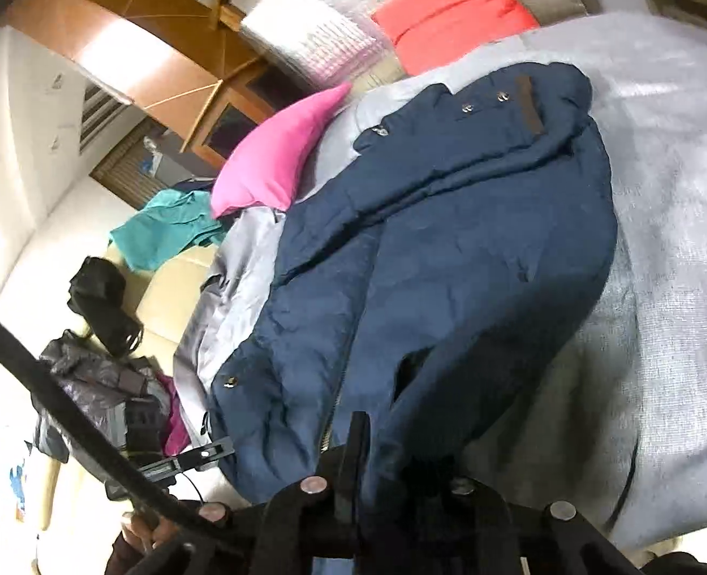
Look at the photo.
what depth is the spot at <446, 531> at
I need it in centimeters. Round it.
The spot at <446, 531> sits about 6 centimeters away.
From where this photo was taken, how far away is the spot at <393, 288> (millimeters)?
The spot at <393, 288> sits about 282 millimeters away.
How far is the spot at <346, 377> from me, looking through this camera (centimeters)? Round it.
27 centimeters from the camera.
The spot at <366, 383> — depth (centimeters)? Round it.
25 centimeters, roughly.
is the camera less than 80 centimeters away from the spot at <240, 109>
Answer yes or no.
no
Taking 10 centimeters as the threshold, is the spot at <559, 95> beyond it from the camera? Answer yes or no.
yes
